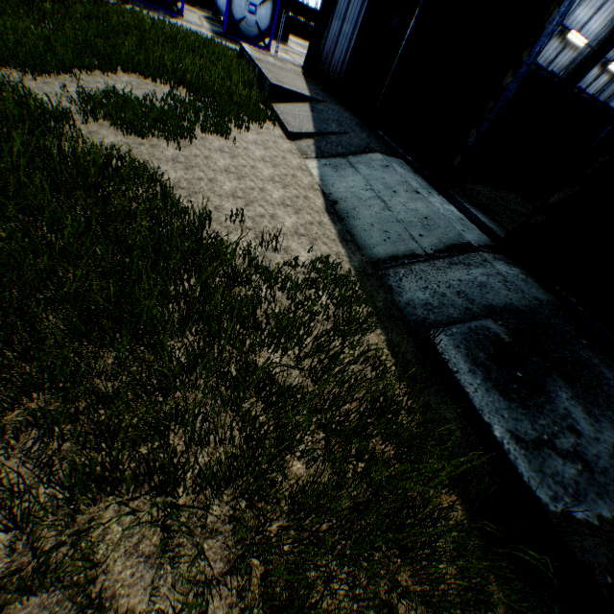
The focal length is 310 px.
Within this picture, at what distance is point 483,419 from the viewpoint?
3.63m

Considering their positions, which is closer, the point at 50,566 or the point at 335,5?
the point at 50,566

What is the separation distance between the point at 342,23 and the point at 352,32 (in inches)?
47.1

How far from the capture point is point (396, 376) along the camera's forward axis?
12.3ft

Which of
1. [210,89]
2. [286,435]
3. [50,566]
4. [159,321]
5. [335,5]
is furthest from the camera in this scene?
[335,5]

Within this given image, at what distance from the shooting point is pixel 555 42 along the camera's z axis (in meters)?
17.4

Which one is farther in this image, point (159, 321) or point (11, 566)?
point (159, 321)

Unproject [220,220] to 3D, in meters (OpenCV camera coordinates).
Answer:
(-1.42, -1.42, 5.01)

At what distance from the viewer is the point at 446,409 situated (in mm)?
3797

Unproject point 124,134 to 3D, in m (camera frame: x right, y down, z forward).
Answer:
(-3.46, -3.26, 5.80)

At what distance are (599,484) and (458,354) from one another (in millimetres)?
1882

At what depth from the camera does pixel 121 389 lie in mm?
2389

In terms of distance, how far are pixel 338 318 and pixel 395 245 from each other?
269 cm

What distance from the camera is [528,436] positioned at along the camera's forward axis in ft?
11.6

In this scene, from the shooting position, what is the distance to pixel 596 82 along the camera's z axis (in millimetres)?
20141

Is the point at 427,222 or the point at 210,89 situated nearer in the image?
the point at 427,222

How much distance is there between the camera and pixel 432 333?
412 centimetres

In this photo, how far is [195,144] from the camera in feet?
22.0

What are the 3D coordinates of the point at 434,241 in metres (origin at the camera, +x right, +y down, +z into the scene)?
(2.56, -1.32, 6.18)

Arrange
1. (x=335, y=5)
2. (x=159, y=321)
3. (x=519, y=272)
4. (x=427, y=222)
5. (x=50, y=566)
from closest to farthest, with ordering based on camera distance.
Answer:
(x=50, y=566) < (x=159, y=321) < (x=519, y=272) < (x=427, y=222) < (x=335, y=5)

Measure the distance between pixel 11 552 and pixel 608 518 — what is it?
4985 mm

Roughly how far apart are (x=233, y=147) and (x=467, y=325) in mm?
6441

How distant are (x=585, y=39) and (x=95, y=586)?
94.9 feet
